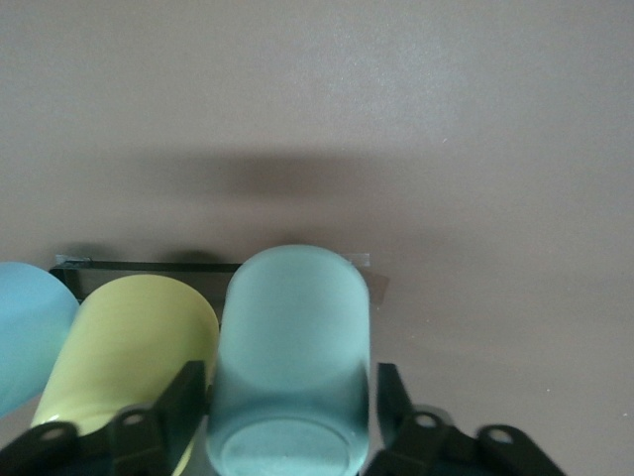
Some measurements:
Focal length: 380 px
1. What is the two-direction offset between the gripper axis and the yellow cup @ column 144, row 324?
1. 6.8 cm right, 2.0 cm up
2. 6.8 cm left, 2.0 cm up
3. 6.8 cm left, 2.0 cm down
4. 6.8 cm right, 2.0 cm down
2. 6.8 cm left, 2.0 cm up
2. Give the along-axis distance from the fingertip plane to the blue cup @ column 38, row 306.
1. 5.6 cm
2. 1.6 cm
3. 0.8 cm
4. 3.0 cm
4. 3.0 cm
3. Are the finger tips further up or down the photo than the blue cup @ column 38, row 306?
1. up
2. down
2. down
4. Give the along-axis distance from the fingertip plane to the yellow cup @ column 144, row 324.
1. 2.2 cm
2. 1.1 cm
2. 1.1 cm
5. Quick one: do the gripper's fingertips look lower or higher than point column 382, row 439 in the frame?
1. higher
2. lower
1. higher
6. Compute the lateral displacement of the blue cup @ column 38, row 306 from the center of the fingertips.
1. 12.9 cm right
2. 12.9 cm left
2. 12.9 cm left
